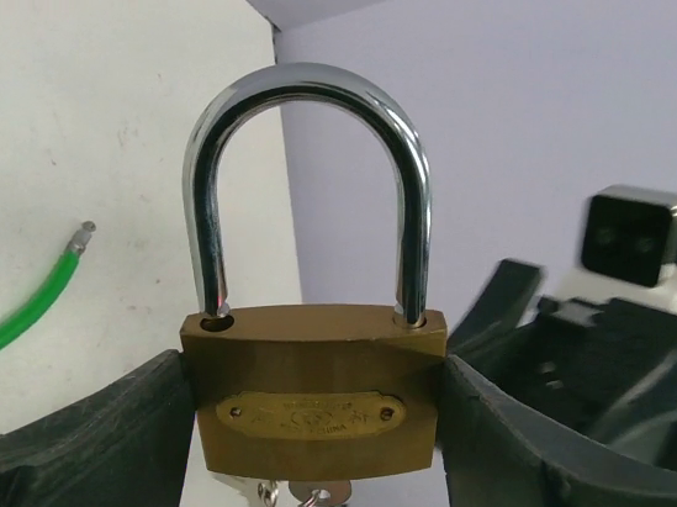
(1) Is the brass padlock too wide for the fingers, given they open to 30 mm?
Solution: yep
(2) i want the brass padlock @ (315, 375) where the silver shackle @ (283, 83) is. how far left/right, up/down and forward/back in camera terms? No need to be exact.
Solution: 6 mm left, then 62 mm up, then 20 mm back
